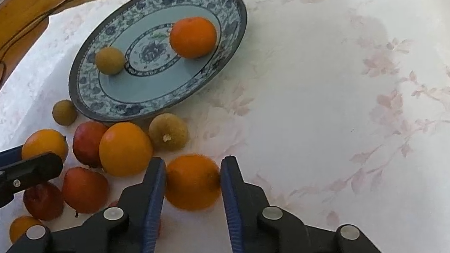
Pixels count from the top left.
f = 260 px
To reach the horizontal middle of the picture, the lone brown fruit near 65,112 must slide right.
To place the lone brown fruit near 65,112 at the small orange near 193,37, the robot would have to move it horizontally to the right in the image.
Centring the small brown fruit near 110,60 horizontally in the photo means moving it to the right.
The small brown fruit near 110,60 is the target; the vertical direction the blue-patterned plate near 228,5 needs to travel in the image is down.
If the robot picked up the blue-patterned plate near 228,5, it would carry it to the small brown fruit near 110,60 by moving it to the left in the frame.
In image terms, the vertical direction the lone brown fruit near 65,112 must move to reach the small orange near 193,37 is up.
